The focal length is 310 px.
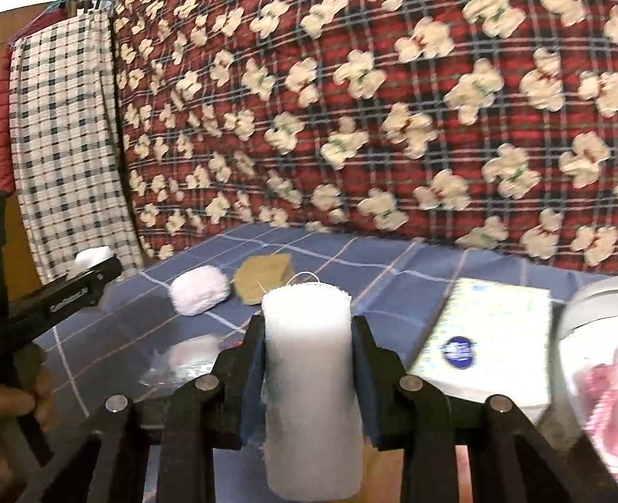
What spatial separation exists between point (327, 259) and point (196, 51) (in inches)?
20.11

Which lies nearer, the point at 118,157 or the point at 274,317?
the point at 274,317

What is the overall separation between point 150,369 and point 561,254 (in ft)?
1.74

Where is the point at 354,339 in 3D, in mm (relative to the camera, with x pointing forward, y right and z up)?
(107, 17, -32)

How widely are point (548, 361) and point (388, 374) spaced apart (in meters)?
0.14

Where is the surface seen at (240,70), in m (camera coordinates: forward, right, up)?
(0.473, -0.124, 0.326)

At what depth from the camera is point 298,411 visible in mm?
92

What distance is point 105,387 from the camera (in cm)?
23.0

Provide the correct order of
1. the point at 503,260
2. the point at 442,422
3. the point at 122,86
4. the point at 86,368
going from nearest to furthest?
the point at 442,422, the point at 86,368, the point at 503,260, the point at 122,86

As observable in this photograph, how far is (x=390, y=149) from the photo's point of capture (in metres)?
0.40

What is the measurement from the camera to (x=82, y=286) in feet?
0.54

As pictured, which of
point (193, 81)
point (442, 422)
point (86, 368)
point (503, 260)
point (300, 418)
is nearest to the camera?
point (442, 422)

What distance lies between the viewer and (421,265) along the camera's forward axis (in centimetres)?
38.7

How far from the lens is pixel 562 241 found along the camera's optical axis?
31.6 centimetres

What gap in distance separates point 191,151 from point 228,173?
0.15 meters

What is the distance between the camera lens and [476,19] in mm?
245

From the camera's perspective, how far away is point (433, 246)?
1.406ft

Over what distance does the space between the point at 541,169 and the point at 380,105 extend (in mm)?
231

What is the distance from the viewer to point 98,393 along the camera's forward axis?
221 millimetres

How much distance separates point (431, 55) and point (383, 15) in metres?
0.09

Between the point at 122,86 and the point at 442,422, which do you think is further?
the point at 122,86

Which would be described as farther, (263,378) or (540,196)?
(540,196)

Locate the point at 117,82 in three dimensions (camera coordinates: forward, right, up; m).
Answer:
(0.726, -0.614, 0.538)
